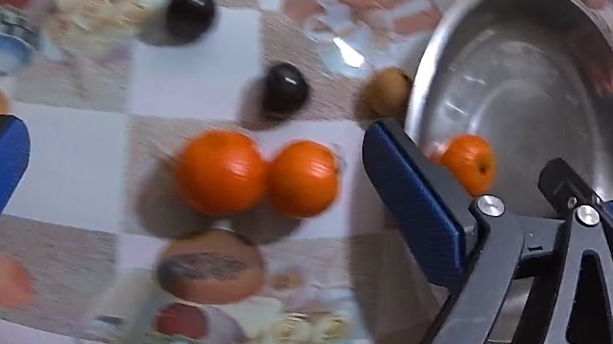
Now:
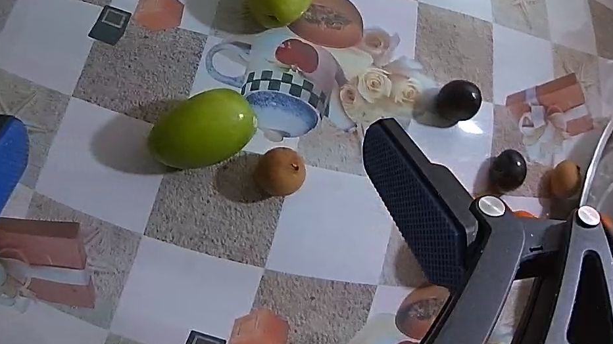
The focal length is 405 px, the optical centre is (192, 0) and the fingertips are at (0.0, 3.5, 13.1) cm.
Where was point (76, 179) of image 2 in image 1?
out of view
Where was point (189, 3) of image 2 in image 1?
out of view
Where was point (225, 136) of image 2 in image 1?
out of view
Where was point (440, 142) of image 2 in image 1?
[181, 63]
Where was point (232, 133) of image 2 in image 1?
out of view
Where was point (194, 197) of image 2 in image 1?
out of view
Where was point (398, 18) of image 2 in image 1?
out of view
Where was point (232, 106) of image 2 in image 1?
out of view
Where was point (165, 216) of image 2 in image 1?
out of view
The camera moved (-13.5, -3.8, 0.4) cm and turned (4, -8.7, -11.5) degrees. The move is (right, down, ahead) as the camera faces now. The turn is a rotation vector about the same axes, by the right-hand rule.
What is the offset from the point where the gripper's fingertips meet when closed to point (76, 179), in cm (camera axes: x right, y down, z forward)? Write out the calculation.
Match in image 1: out of view, so can't triangulate
Estimated depth ≈ 20.4 cm
Right of the camera ≈ -6.5 cm
Down from the camera ≈ 10.0 cm
Offset = (right, down, depth) - fingertips = (-6.5, 10.0, 20.4) - (0.0, 3.5, 13.1) = (-6.5, 6.5, 7.3) cm
Would closing now pinch that exact spot? no
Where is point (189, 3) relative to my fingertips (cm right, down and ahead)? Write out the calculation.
Match in image 1: out of view, so can't triangulate
Estimated depth ≈ 25.8 cm
Right of the camera = (x - centre x) · depth / focal length = (189 - 192) · 25.8 / 405 = -0.2 cm
Down from the camera = (y - centre y) · depth / focal length = (3 - 0) · 25.8 / 405 = 0.2 cm
Offset = (right, down, depth) - fingertips = (-0.2, 0.2, 25.8) - (0.0, 3.5, 13.1) = (-0.2, -3.3, 12.7) cm
Would closing now pinch that exact spot? no
